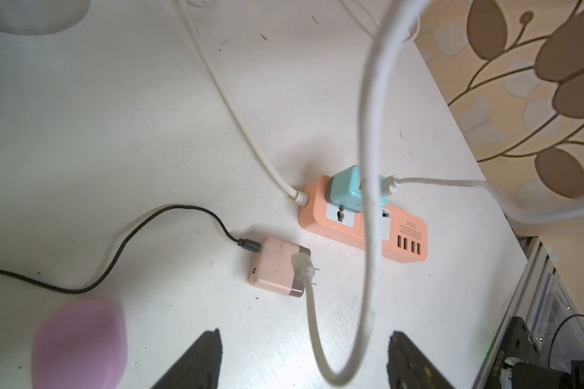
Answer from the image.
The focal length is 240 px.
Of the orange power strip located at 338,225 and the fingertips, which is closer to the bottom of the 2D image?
the fingertips
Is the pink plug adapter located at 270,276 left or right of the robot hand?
left
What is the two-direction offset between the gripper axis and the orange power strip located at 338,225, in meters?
0.033 m right / 0.032 m down
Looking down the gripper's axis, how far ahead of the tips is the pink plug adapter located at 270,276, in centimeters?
approx. 9.1 cm
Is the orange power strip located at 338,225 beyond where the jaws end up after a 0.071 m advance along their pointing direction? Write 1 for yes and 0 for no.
1
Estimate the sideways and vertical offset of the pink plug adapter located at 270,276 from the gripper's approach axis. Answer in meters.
0.028 m left / 0.049 m down
